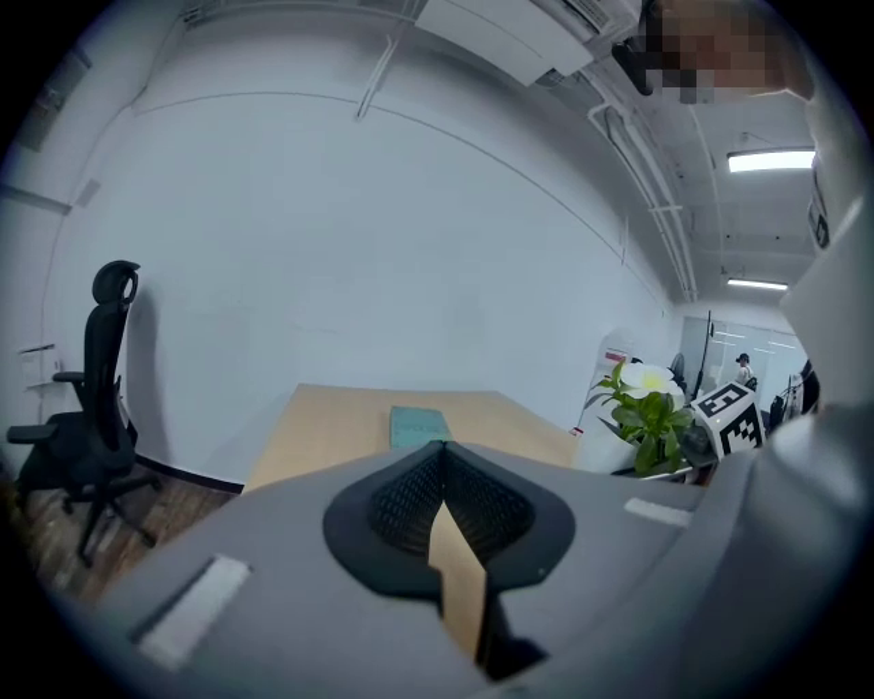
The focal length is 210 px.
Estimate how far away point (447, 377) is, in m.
1.031
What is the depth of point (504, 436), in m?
0.638
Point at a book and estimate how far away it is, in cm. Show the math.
Pixel: (417, 426)
Edge pixels: (389, 427), (447, 427)
Size in pixels = 447 - 389 = 58 px
Actual size ≈ 16.6 cm
Depth = focal length · actual size / size in pixels = 210 · 16.6 / 58 = 60.1 cm
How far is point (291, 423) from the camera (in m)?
0.470
